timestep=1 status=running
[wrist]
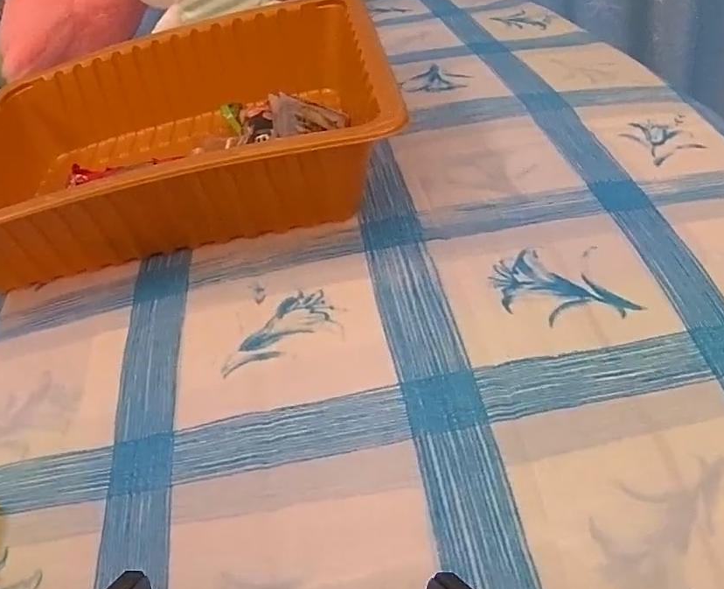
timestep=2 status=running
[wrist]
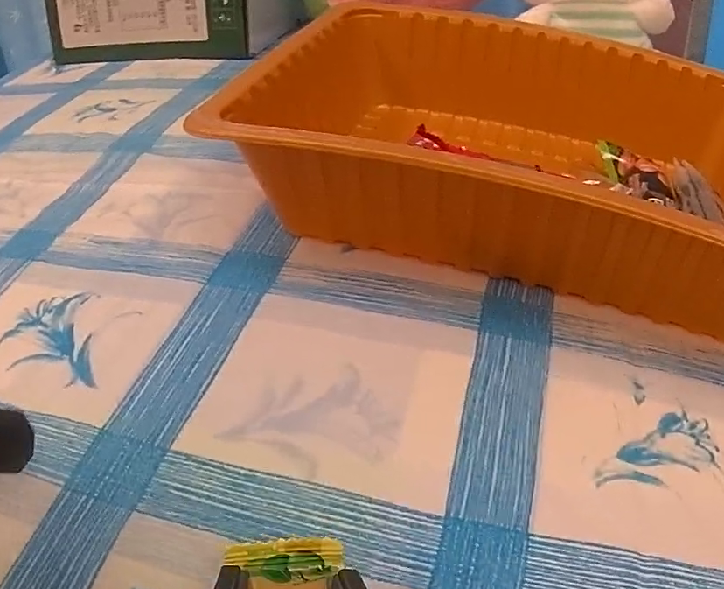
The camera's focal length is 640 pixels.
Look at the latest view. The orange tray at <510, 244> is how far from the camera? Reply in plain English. I'd say 26.2cm.
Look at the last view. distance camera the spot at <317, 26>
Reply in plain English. Close to 36.2cm.
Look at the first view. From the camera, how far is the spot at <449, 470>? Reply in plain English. It's roughly 21.4cm from the lens.
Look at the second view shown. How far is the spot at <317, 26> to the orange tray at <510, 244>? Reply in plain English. Approximately 18.8cm.
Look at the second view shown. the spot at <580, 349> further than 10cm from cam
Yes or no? Yes.
